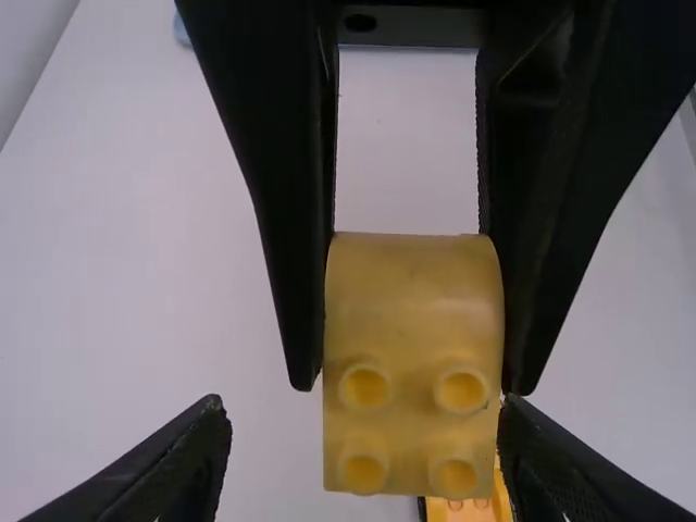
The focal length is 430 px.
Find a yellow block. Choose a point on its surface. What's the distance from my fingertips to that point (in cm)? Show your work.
Where the fingertips would meet: at (359, 419), depth ≈ 9.5 cm
Yellow block: at (414, 334), depth ≈ 7.3 cm
Forward = object depth - fingertip depth = 7.3 - 9.5 = -2.2 cm
Right of the fingertips ≈ 0.9 cm
Down from the fingertips ≈ -2.3 cm
Straight-line distance = √(forward² + right² + down²) = √((-2.2)² + 0.9² + (-2.3)²) = 3.3 cm
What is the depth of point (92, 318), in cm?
34.5
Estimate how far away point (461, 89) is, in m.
0.43
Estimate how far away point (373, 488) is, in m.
0.07
